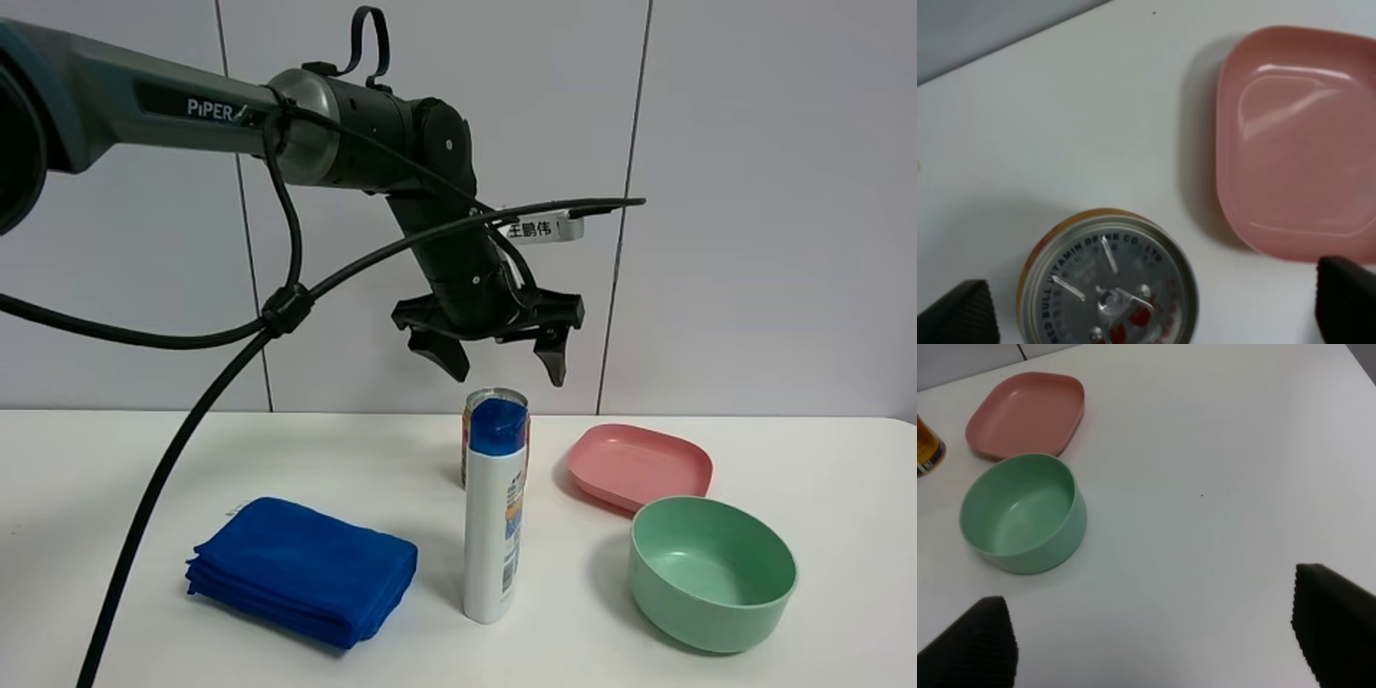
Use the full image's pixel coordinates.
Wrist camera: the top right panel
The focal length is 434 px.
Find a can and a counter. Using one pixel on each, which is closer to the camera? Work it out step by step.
Can: at (1107, 287), depth ≈ 14.2 cm
Counter: at (1061, 107), depth ≈ 23.4 cm
Depths: 14.2 < 23.4
Answer: can
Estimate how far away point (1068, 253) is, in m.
0.141
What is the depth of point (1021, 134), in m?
0.226
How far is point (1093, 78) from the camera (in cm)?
24.0
